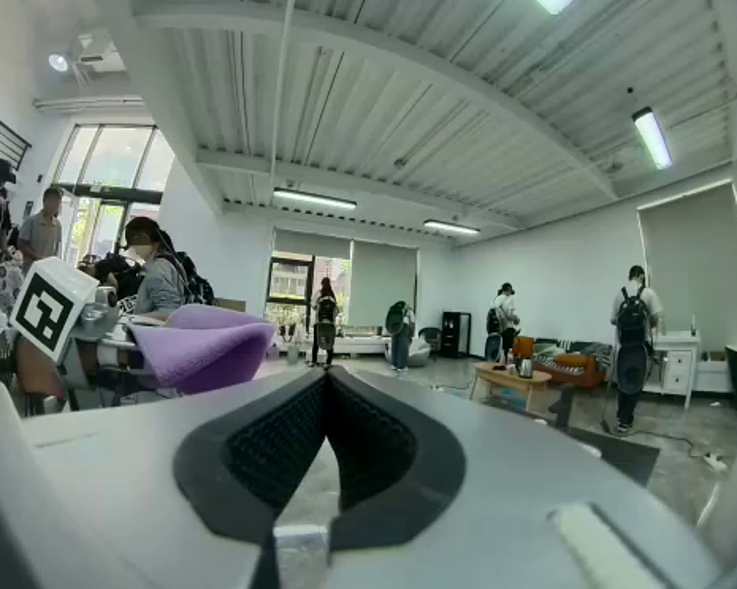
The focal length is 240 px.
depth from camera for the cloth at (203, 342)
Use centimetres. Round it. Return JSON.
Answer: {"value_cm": 20}
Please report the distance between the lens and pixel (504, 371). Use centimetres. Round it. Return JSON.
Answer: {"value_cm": 283}
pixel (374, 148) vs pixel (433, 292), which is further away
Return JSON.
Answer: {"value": "pixel (433, 292)"}
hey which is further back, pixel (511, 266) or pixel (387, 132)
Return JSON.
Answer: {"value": "pixel (511, 266)"}
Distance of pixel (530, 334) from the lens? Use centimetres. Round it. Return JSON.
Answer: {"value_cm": 426}
